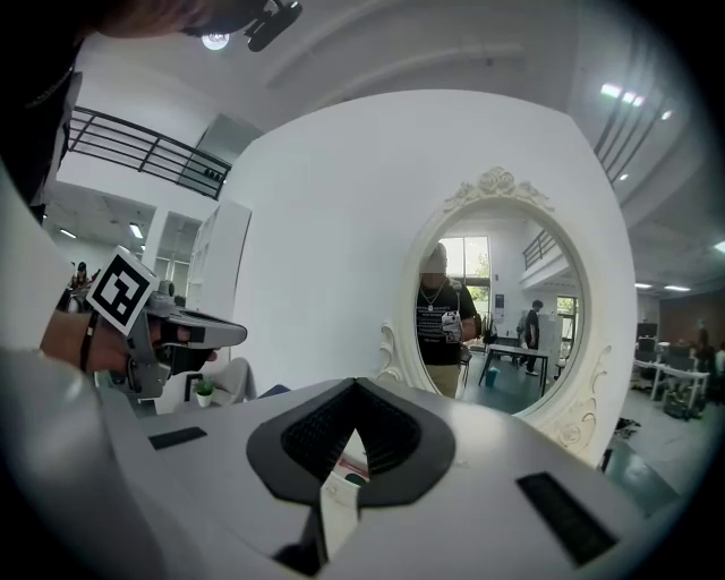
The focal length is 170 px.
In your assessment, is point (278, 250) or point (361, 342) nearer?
point (361, 342)

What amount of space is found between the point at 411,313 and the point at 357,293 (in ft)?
0.64

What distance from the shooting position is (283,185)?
95.2 centimetres

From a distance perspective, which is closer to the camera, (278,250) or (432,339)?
(432,339)

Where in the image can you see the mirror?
(499,308)

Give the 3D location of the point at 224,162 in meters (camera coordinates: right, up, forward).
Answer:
(-2.541, 2.457, 2.264)

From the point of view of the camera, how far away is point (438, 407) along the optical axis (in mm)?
69

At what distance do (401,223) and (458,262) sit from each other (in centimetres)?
21.1

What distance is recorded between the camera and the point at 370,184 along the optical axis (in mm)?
590

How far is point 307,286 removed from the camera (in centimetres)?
68.6

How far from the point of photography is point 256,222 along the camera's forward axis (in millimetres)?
1063

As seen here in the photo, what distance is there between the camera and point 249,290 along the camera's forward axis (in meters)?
0.95

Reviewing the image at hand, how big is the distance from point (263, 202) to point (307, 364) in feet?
3.78

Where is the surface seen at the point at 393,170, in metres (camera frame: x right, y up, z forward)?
(0.128, 0.451, 0.548)

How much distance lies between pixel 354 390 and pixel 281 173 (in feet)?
4.58

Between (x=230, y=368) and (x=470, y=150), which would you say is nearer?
(x=470, y=150)

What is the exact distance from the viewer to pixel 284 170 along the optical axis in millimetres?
996

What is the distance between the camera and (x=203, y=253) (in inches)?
41.13
